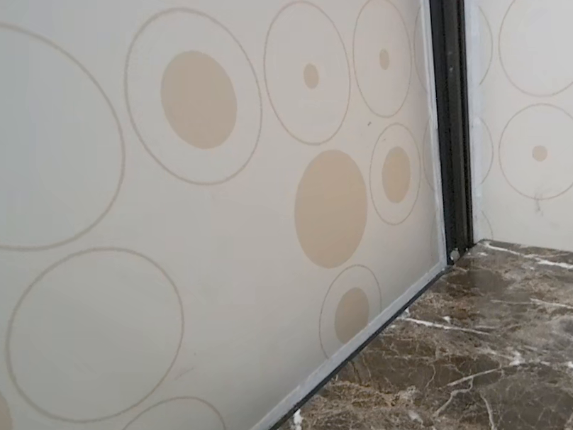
Question: How far is the surface at [306, 391] from where the picture was taken? No need to be exact.
Answer: About 45 centimetres from the camera.

Question: Tell me the distance from the viewpoint to the surface at [132, 344]. No need to be exact.
Answer: Looks like 35 centimetres.

Question: need distance the surface at [306, 391] to the surface at [133, 46]
No need to be exact.
Answer: Looks like 29 centimetres.

Question: How much farther from the camera is the surface at [234, 27] than the surface at [99, 38]? No need to be exact.
Answer: About 6 centimetres.

Question: How far is the surface at [133, 46] from me, looking through this camera? No need to be exact.
Answer: I'd say 34 centimetres.

Question: Is it more than 10 centimetres from the camera to the surface at [129, 426]?
Answer: Yes.

Question: What's the depth of the surface at [526, 401] in this frame? No need to be exact.
Answer: Its depth is about 30 centimetres.

